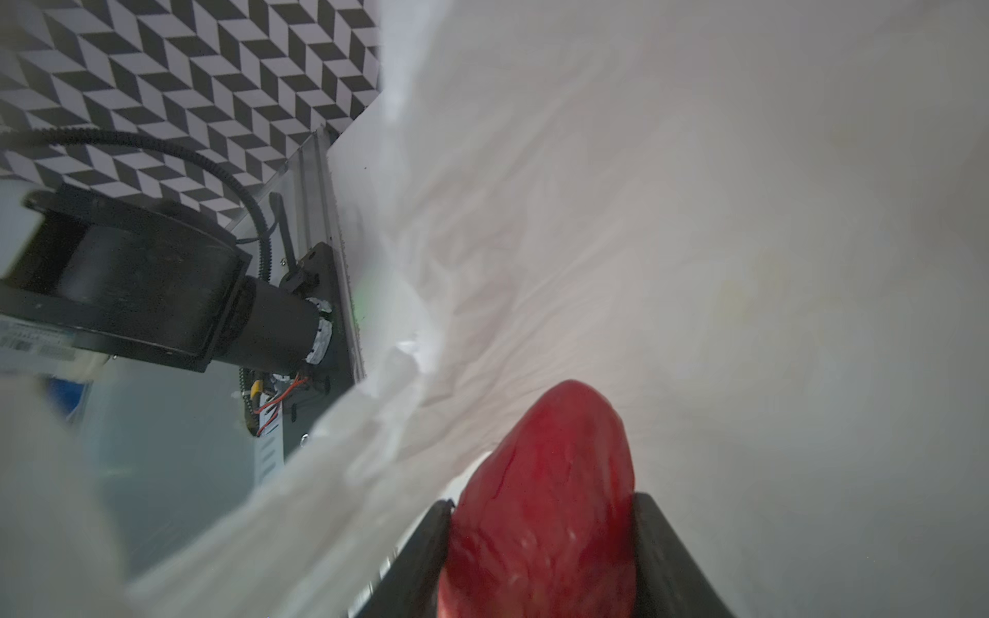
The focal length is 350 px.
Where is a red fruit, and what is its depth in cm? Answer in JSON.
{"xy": [541, 556], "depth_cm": 7.2}
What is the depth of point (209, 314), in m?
0.19
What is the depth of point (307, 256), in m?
0.33
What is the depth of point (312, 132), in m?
0.44
